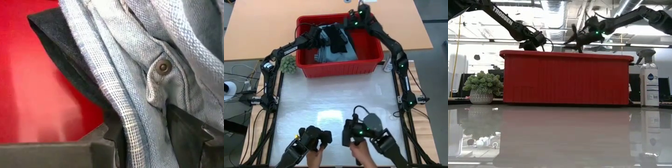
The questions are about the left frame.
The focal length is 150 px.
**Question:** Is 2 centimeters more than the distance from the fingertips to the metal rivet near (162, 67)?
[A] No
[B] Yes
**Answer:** [A] No

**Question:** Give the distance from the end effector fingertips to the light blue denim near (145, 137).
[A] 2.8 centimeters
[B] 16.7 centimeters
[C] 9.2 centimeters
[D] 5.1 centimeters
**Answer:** [A] 2.8 centimeters

